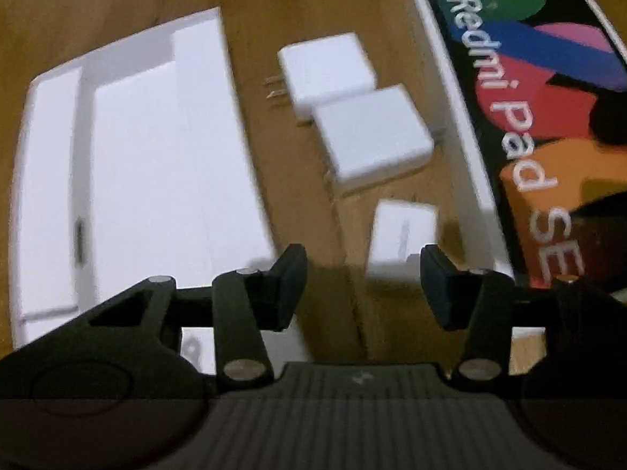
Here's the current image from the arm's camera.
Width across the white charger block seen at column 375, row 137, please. 2.4 in
